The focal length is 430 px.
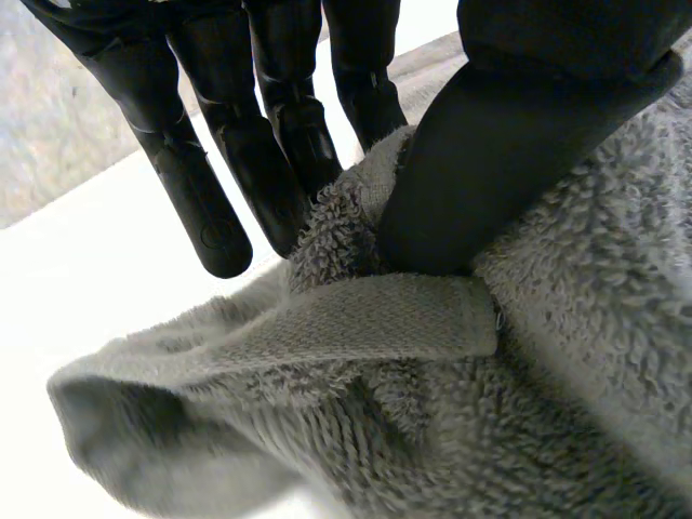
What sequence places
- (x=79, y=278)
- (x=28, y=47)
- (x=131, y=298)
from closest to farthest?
(x=131, y=298) → (x=79, y=278) → (x=28, y=47)

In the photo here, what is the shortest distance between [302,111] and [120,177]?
0.47m

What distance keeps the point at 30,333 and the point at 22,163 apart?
0.37m

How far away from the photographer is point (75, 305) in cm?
30.1

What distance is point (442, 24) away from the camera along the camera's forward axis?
461 millimetres

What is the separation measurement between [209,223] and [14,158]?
58.5 cm

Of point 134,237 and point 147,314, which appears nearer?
point 147,314

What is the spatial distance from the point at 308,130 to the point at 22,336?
287mm

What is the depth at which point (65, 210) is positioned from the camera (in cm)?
51.4

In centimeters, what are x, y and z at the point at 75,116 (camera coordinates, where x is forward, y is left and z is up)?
(55.1, 35.6, 19.3)

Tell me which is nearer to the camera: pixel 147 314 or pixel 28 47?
pixel 147 314

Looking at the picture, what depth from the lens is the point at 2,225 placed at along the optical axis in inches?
22.34

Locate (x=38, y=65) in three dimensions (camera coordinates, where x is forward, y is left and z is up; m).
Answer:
(0.512, 0.376, 0.241)

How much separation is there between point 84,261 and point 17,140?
0.31 metres

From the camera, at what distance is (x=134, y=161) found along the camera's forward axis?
0.56 meters

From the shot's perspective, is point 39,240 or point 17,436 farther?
point 39,240

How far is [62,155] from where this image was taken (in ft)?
1.85

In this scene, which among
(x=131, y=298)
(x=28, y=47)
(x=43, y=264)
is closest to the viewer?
(x=131, y=298)

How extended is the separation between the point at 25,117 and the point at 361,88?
0.57 m

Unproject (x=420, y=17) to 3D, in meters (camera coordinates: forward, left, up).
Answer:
(0.527, -0.091, 0.307)

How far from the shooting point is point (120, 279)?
302 millimetres

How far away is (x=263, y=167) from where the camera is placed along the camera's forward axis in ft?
0.41

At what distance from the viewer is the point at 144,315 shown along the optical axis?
25.3cm
